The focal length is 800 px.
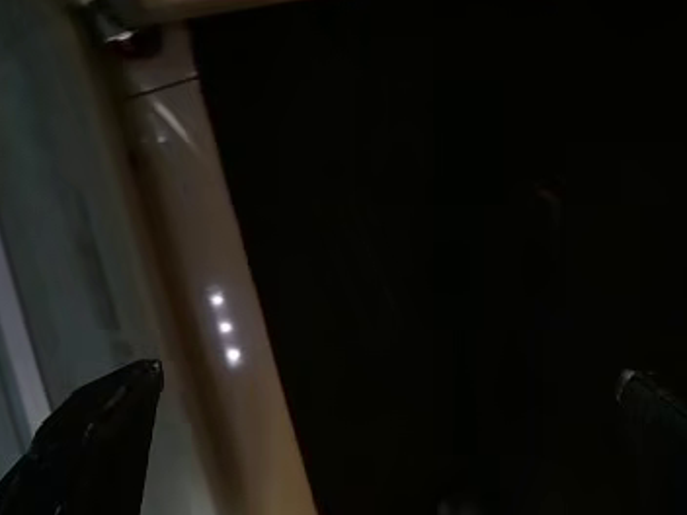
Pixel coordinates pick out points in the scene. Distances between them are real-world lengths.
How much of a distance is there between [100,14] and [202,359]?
0.314 metres

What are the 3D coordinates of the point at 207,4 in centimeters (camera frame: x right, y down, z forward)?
(-11.7, -21.7, 69.3)

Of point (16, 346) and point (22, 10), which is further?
point (22, 10)

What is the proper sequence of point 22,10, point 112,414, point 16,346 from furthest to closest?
point 22,10 > point 16,346 > point 112,414

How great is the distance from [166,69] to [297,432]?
357 mm

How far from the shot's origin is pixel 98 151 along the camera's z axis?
64.6 cm

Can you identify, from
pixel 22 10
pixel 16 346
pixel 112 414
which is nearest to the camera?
pixel 112 414

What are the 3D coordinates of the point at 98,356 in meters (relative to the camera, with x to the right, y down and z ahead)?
(-0.163, 0.065, 0.522)

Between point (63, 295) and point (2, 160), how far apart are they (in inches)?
3.59

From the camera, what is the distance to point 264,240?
72.8 centimetres

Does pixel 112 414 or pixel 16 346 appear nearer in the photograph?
pixel 112 414

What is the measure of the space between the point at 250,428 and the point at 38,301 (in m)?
0.307

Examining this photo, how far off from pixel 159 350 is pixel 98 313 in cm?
10.6

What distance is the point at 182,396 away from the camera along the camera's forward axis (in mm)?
667

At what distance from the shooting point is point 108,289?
57.9 centimetres

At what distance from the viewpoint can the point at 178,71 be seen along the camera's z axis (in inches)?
29.42

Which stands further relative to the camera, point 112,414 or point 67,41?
point 67,41

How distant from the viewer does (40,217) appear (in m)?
0.485

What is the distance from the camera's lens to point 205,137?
741mm

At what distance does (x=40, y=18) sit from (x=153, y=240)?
0.215 metres

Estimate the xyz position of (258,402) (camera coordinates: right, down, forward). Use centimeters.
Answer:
(-7.6, 13.1, 70.9)

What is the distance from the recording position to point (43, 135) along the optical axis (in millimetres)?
534

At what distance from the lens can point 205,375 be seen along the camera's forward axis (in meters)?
0.713
